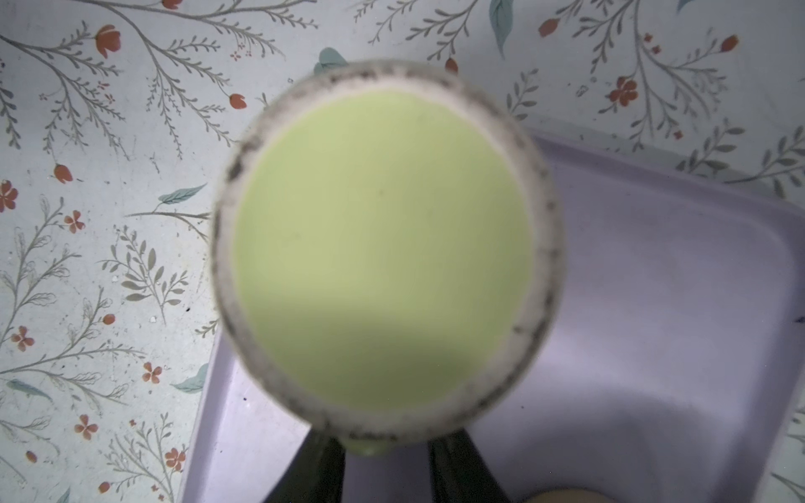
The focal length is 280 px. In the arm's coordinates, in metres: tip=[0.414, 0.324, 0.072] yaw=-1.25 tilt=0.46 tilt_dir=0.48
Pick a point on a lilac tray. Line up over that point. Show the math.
Lilac tray: at (650, 405)
Spot straight below the gripper: (393, 343)
Offset right in the picture: about 0.130 m
Offset up in the picture: about -0.027 m
Picture right, in the arm's axes = (cos(yaw), sin(yaw)) = (cos(-1.25), sin(-1.25)) = (0.315, -0.949)
Picture up, in the arm's axes = (-sin(yaw), cos(yaw)) = (0.949, 0.315)
Move = offset right * picture right + offset up * picture up = 0.130 * (0.315, -0.949) + (-0.027) * (0.949, 0.315) = (0.015, -0.132) m
New position = tip + move = (0.414, 0.324) + (0.015, -0.132) = (0.429, 0.192) m
Distance to move = sqrt(0.015^2 + (-0.132)^2) = 0.133 m
Lined up to begin with (within 0.02 m)? 0.133 >= 0.02, so no
